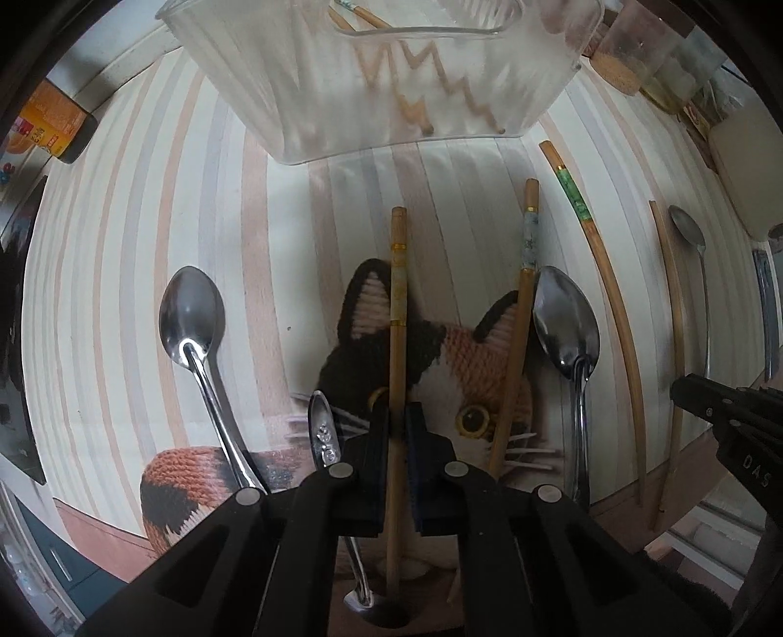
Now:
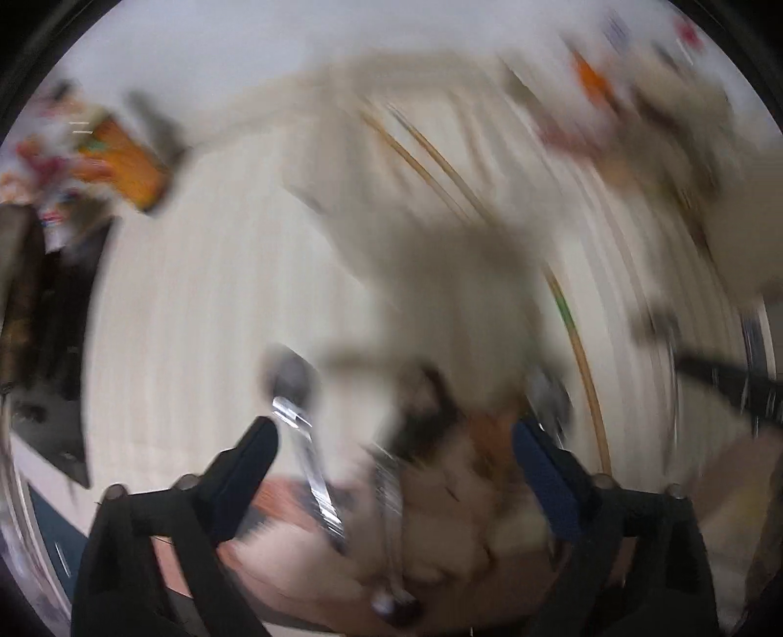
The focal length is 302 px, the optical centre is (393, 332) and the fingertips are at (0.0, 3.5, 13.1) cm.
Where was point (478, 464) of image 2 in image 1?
[468, 416]
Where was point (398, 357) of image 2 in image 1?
[343, 265]
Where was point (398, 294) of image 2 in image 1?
[338, 179]
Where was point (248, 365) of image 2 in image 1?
[149, 299]
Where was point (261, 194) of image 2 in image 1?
[176, 104]
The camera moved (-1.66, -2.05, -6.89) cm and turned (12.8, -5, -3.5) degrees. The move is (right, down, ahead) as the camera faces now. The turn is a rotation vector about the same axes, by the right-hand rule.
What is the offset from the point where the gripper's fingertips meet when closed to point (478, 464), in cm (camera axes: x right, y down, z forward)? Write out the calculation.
In image 1: (468, 416)
Lens distortion: too large to triangulate
Depth by eye ≈ 18.4 cm
Right of the camera ≈ 5.8 cm
Down from the camera ≈ 8.9 cm
From the fingertips = (right, down, depth) - fingertips = (5.8, 8.9, 18.4) - (0.0, 3.5, 13.1) = (5.8, 5.4, 5.3) cm
Between the fingers? no
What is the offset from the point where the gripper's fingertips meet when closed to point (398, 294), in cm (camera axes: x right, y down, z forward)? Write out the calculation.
In image 1: (338, 179)
Lens distortion: too large to triangulate
Depth by eye ≈ 21.9 cm
Right of the camera = (x - centre x) · depth / focal length = (398 - 393) · 21.9 / 302 = 0.4 cm
Down from the camera = (y - centre y) · depth / focal length = (294 - 332) · 21.9 / 302 = -2.8 cm
From the fingertips = (right, down, depth) - fingertips = (0.4, -2.8, 21.9) - (0.0, 3.5, 13.1) = (0.4, -6.3, 8.8) cm
Between the fingers? no
